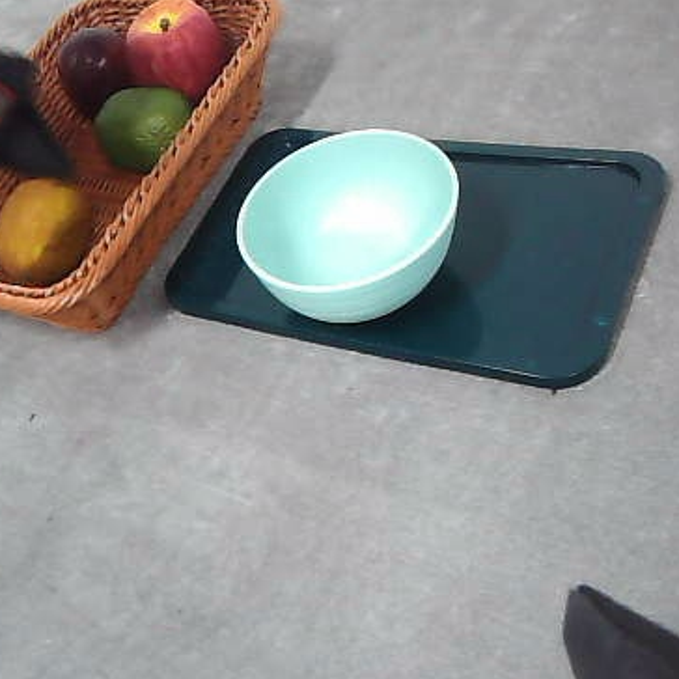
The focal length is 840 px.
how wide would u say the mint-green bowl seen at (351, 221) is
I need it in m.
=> Just about 0.120 m.
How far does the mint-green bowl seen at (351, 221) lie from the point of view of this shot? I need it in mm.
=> 503 mm.
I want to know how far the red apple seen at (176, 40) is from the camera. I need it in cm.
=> Roughly 56.4 cm.
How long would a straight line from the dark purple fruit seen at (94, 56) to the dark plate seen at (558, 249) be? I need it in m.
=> ~0.350 m
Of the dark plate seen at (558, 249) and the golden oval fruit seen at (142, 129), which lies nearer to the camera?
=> The dark plate is closer.
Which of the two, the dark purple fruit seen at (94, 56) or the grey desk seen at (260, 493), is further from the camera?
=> The dark purple fruit is further away.
